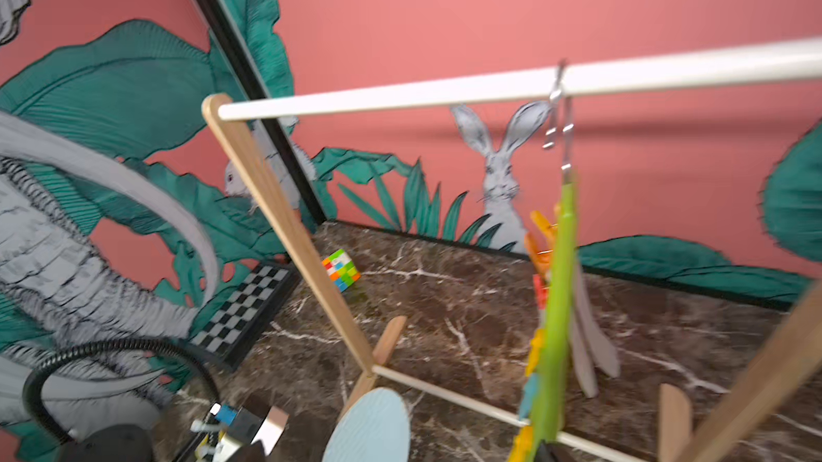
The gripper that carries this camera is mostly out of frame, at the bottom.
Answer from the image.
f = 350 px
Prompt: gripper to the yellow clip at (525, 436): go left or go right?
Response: right

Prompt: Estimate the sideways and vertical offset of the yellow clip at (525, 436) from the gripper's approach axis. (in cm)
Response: right by 6.1 / down by 5.5

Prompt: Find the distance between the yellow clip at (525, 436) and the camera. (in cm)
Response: 16.5

